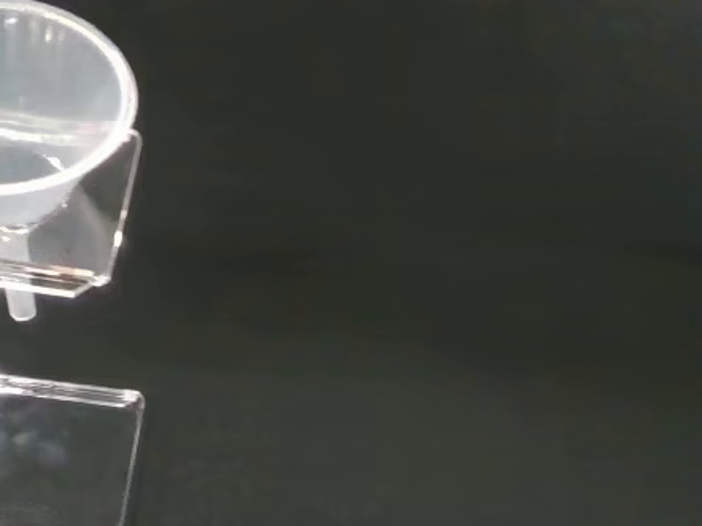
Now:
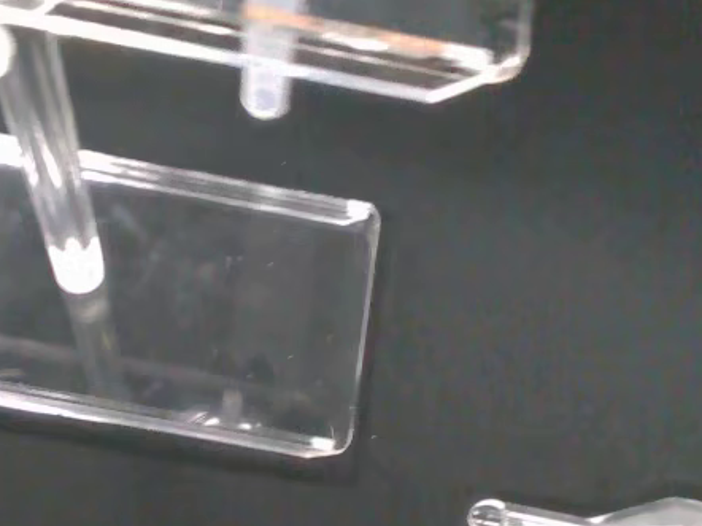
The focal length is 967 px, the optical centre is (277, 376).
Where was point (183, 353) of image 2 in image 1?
out of view
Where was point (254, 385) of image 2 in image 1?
[50, 515]
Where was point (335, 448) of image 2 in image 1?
out of view
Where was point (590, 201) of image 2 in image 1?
[295, 383]
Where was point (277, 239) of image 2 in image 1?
[71, 417]
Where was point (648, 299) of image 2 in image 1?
[334, 445]
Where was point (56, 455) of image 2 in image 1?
out of view
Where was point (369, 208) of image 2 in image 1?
[137, 395]
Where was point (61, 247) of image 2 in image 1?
out of view
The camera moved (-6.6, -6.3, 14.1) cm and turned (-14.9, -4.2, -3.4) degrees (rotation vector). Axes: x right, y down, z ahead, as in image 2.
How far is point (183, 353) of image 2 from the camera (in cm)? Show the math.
In image 1: out of view, so can't triangulate
Estimated depth ≈ 32.9 cm
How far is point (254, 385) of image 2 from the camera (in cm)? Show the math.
In image 1: (50, 515)
Lens distortion: small
Without the rotation = (50, 515) rotated by (14.9, 4.2, 3.4) degrees = (124, 250)
Disparity in y = 250 - 385 = -135 px
Pixels from centre = 250 - 376 = -126 px
Depth = (focal length × move down - pixels from centre × move ahead) / disparity = (967 × (-6.3) - (-126) × 14.1) / (-135) = (-6092.1 - (-1776.6)) / (-135) = -4315.5 / (-135) = 32.0 cm
